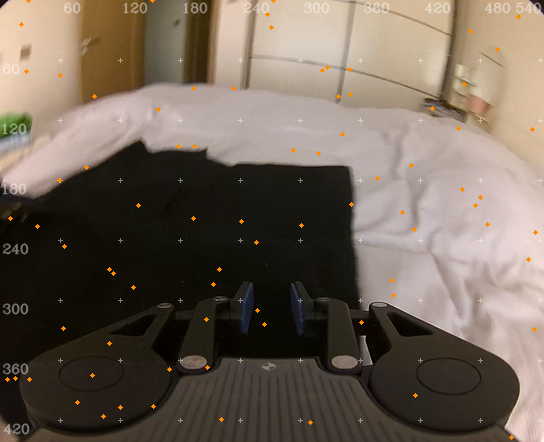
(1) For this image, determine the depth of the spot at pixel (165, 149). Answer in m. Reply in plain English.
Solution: Close to 0.42 metres.
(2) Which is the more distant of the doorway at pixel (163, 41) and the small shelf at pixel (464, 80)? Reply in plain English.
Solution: The doorway is the farther one.
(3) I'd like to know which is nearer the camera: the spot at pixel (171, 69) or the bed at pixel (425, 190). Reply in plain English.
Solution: The bed at pixel (425, 190), it seems.
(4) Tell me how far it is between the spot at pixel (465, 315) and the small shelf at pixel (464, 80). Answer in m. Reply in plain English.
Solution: It's about 2.06 metres.
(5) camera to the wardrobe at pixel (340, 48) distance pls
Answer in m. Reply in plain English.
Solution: 1.53 metres.
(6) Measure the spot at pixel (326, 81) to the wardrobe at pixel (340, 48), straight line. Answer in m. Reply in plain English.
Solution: Close to 0.31 metres.
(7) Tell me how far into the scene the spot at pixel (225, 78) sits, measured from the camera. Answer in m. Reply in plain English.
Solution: 1.81 metres from the camera.
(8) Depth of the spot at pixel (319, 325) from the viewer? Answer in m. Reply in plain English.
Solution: I'd say 0.09 metres.
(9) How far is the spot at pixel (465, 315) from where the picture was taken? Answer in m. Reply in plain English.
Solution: Depth: 0.20 metres.
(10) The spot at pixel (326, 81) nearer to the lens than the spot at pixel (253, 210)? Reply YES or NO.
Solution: NO
